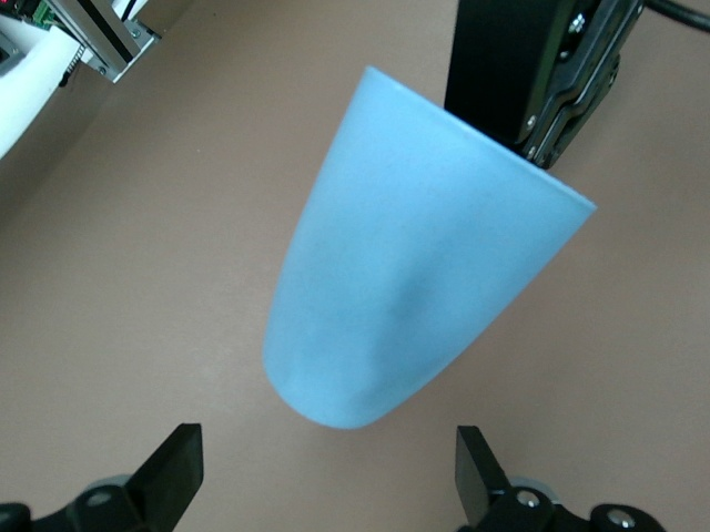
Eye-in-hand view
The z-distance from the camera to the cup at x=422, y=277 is 20.3 cm.
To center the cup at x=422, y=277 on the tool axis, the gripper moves 4.0 cm to the right and 5.5 cm up.
